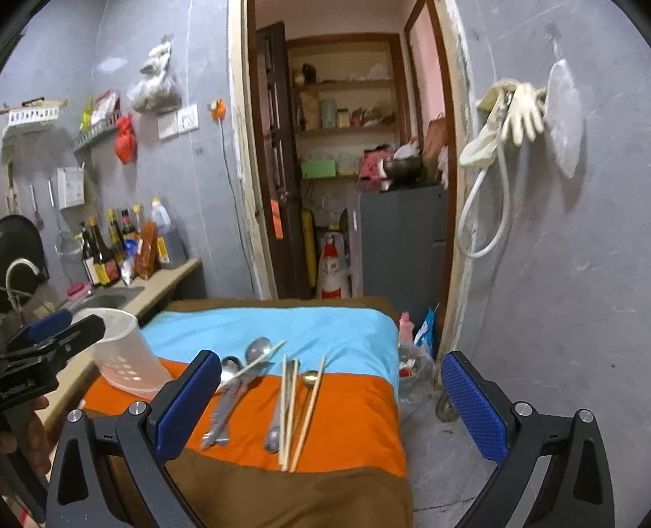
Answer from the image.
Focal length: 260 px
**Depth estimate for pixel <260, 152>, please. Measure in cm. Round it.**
85

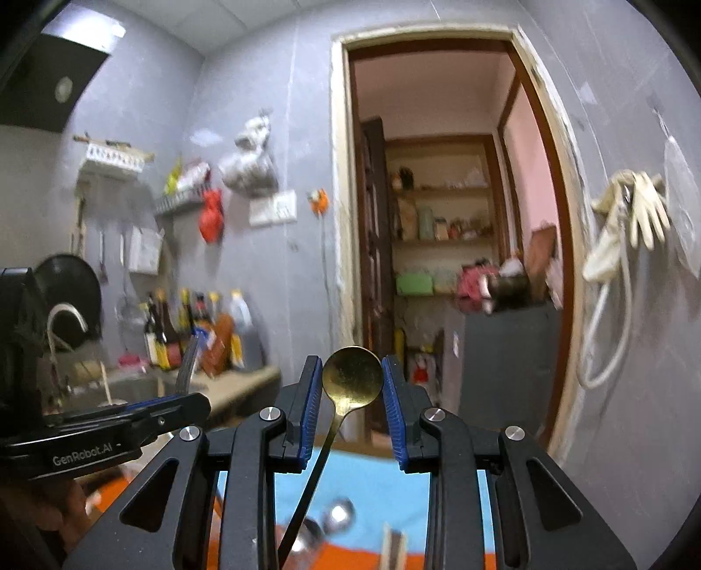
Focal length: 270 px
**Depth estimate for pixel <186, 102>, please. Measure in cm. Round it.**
91

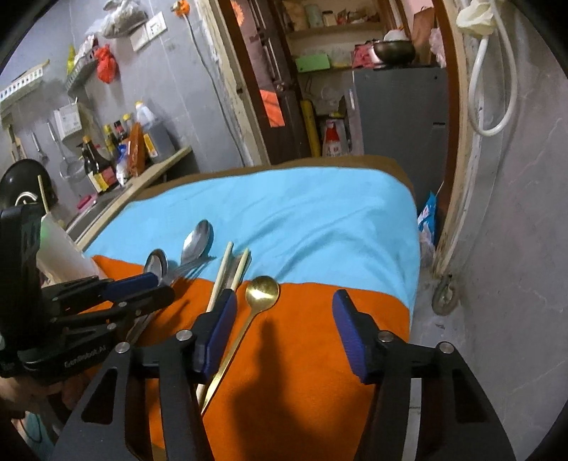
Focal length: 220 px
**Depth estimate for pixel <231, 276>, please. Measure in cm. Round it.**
18

